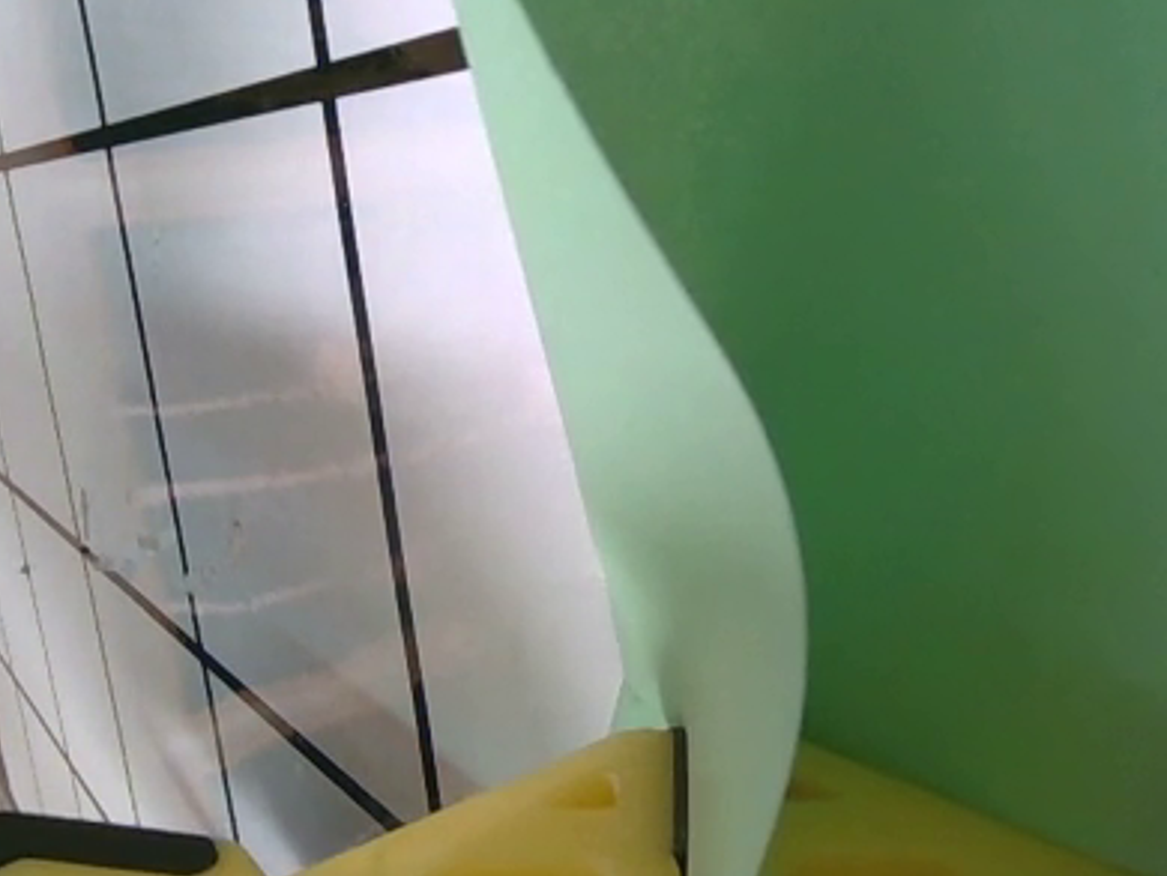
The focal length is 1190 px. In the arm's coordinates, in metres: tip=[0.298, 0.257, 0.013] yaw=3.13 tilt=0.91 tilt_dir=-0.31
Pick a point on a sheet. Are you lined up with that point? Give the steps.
Sheet: at (1150, 165)
Where the gripper would land if lowered straight down: (738, 771)
Error right in the image ~ 0.033 m
Error up in the image ~ 0.049 m
Image right, in the arm's axes = (cos(yaw), sin(yaw)) = (cos(3.13), sin(3.13)) = (-1.000, 0.012)
Image up, in the arm's axes = (-sin(yaw), cos(yaw)) = (-0.012, -1.000)
Move = error right * image right + error up * image up = 0.033 * (-1.000, 0.012) + 0.049 * (-0.012, -1.000) = (-0.034, -0.049) m
Target = tip + move = (0.298, 0.257) + (-0.034, -0.049) = (0.264, 0.208) m
Length of the move = sqrt((-0.034)**2 + (-0.049)**2) = 0.060 m
Lined up (within 0.02 m)? 0.060 >= 0.02, so no
